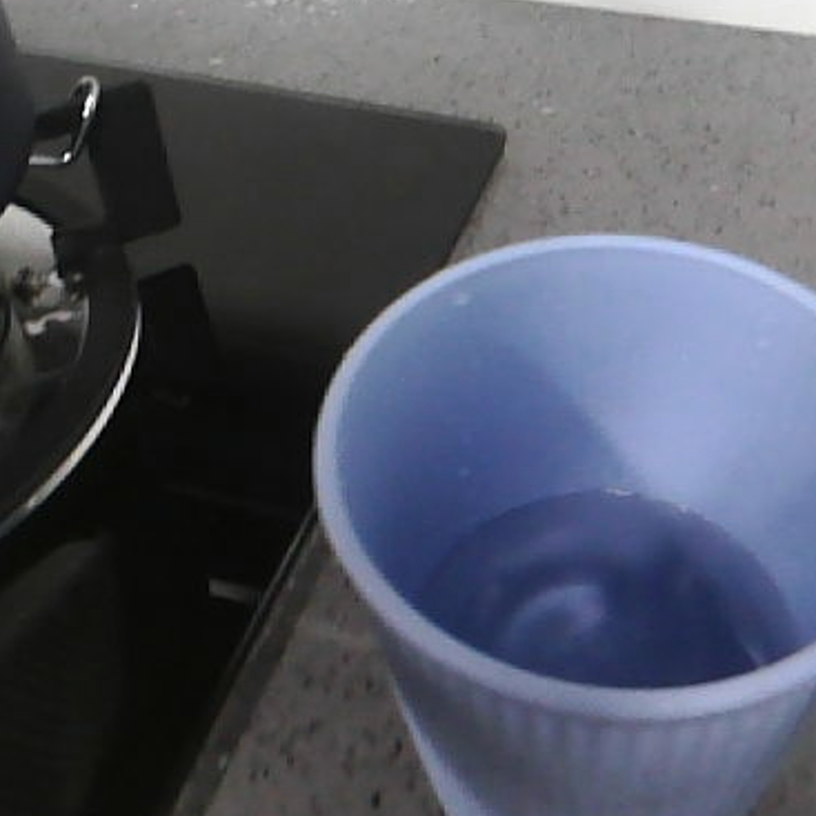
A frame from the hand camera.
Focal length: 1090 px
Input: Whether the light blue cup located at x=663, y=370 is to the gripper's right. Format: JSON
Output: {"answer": true}
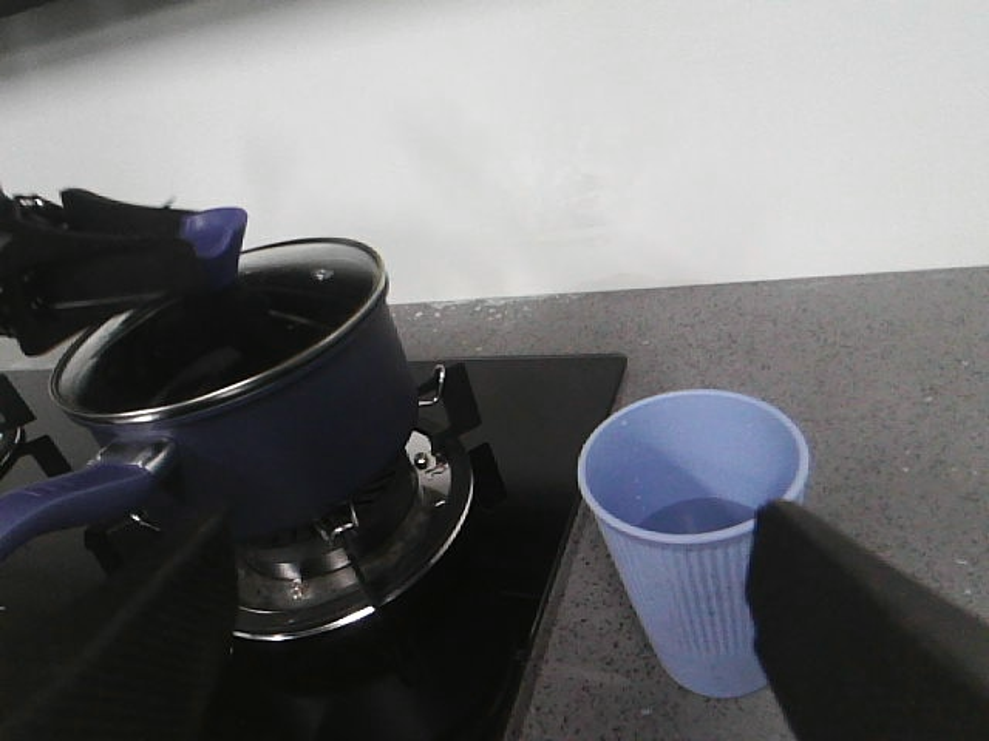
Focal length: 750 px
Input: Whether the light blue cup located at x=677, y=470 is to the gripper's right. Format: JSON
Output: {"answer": true}
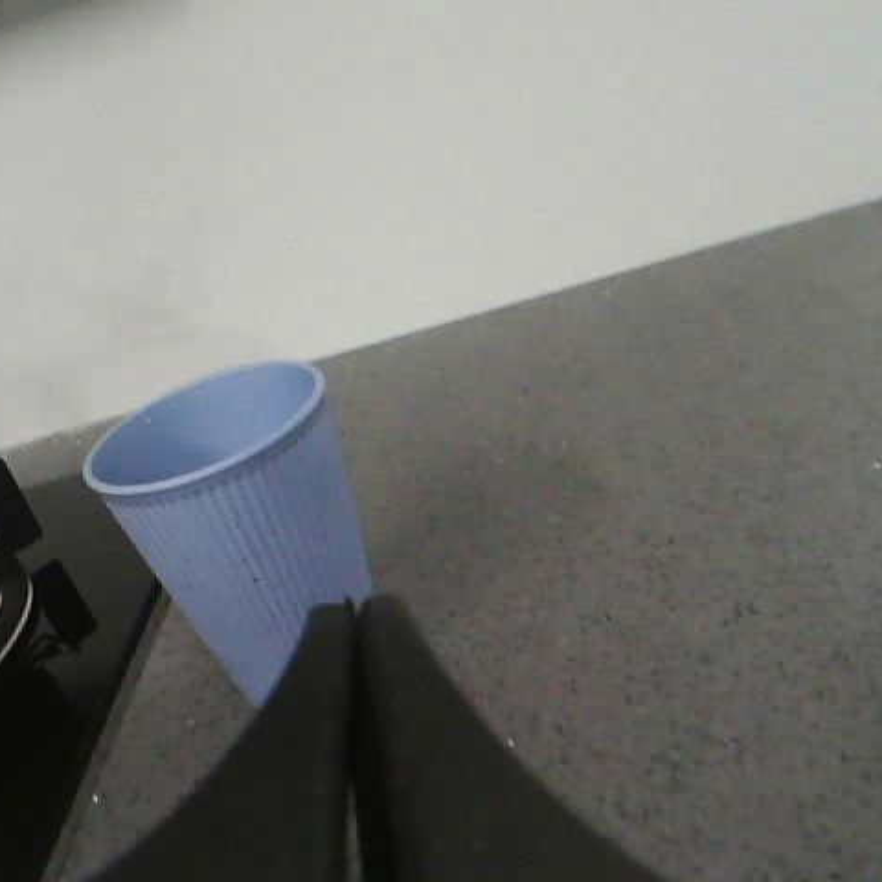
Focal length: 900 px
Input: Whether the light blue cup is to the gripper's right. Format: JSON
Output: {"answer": false}
